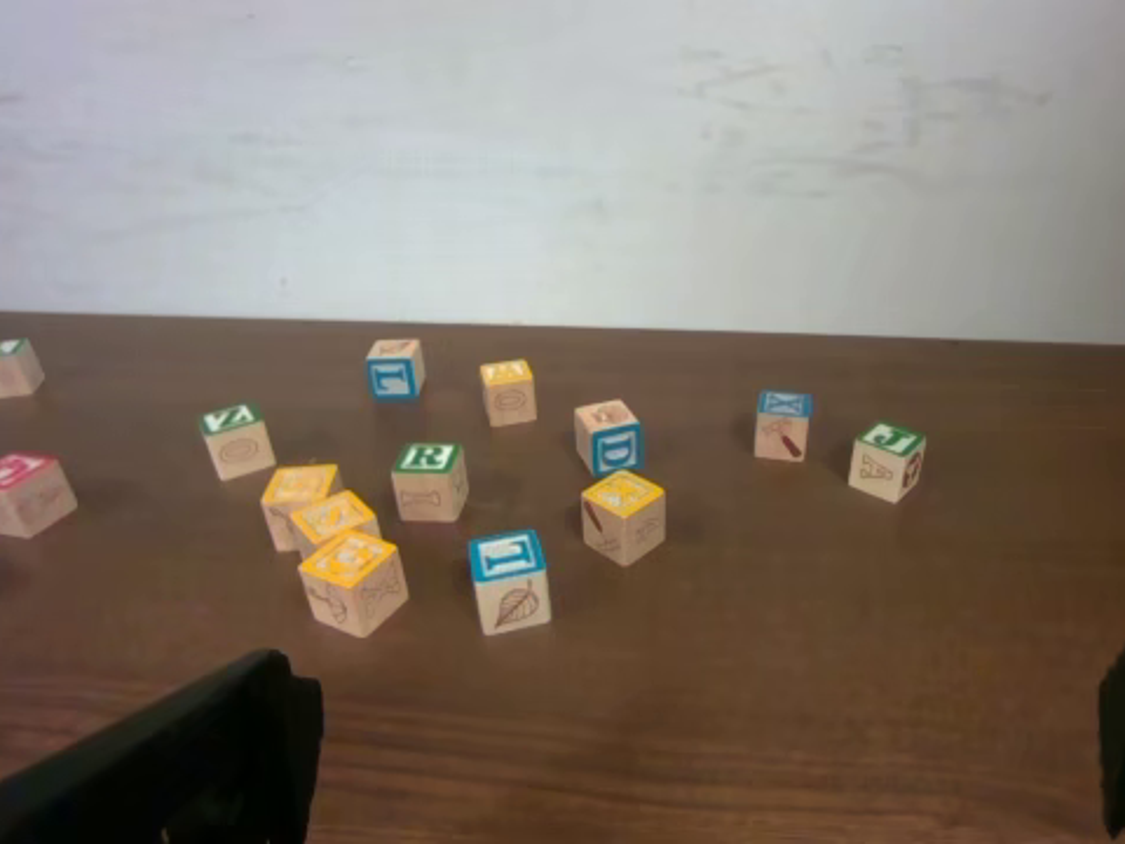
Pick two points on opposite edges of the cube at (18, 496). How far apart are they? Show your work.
Real span ≈ 4.3 cm
Endpoints: (0, 458), (36, 532)
Span in pixels = sqrt((36 - 0)^2 + (532 - 458)^2) = 82 px
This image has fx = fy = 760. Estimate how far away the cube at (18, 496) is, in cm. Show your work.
Distance = focal length * real span / span in pixels = 760 * 4.3 / 82 = 39.9 cm
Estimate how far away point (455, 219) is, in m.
0.592
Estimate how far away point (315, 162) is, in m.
0.575
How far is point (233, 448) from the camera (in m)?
0.430
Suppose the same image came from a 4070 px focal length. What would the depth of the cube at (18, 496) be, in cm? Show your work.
Distance = focal length * real span / span in pixels = 4070 * 4.3 / 82 = 213.4 cm
